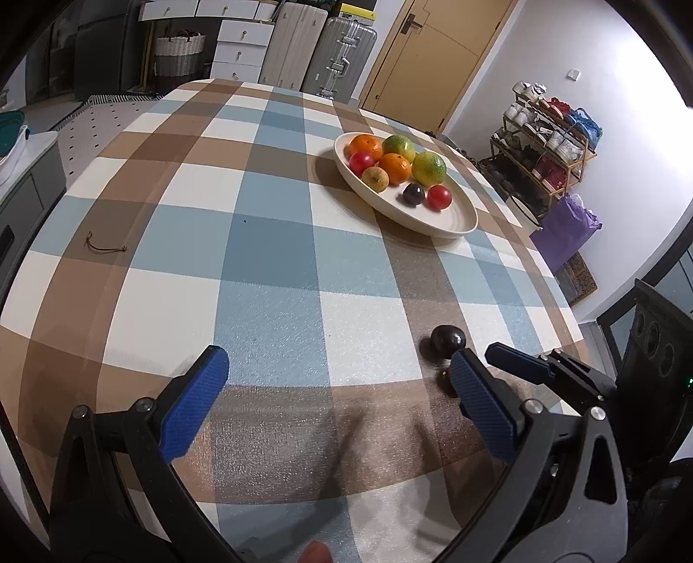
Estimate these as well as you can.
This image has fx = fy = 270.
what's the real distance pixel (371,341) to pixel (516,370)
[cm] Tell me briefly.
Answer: Roughly 11.8 cm.
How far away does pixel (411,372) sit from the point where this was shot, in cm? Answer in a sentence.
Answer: It's about 16.7 cm away.
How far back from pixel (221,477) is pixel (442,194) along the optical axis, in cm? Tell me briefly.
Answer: 21.1 cm behind.
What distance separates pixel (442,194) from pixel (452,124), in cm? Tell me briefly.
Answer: 272.7 cm or so.
